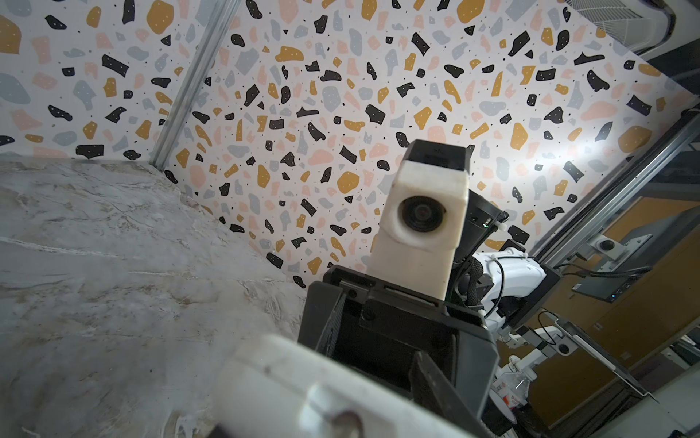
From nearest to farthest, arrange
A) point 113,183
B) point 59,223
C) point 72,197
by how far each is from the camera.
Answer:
point 59,223 → point 72,197 → point 113,183

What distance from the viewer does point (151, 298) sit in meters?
0.40

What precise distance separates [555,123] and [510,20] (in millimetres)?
263

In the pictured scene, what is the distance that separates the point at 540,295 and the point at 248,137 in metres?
0.75

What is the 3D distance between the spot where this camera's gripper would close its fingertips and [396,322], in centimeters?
5.6

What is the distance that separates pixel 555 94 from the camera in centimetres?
62.1

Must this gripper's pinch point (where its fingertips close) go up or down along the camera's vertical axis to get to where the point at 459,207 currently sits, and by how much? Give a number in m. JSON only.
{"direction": "up", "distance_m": 0.060}

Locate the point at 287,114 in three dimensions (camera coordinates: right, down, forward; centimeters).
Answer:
(-16.1, -30.2, 68.5)

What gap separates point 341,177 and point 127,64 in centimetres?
52.5

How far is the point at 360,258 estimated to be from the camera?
2.456ft

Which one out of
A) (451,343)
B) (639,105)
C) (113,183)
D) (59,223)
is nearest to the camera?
(451,343)

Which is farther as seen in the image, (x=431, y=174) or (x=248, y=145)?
(x=248, y=145)

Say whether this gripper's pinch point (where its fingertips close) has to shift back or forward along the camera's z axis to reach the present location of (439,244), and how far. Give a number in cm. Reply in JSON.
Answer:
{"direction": "forward", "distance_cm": 2.7}

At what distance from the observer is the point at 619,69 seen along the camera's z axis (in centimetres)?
59.3

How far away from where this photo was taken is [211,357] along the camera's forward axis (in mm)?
391

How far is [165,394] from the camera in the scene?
1.039 feet

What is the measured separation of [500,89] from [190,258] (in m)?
0.83

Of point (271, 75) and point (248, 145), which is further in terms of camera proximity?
point (248, 145)

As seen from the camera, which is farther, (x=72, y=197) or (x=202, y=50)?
(x=202, y=50)

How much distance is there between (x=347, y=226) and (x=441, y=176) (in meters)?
0.63

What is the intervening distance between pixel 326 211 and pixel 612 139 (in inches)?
29.66

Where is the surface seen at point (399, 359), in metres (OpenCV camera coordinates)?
(0.034, 0.075, 0.154)

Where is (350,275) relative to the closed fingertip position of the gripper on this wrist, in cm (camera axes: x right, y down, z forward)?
(0.4, -2.2, 7.3)

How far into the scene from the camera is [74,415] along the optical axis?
25.4 cm

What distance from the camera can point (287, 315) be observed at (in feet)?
1.88

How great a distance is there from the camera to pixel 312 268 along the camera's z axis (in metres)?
0.77

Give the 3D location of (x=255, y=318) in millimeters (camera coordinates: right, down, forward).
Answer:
(-186, 170, 507)
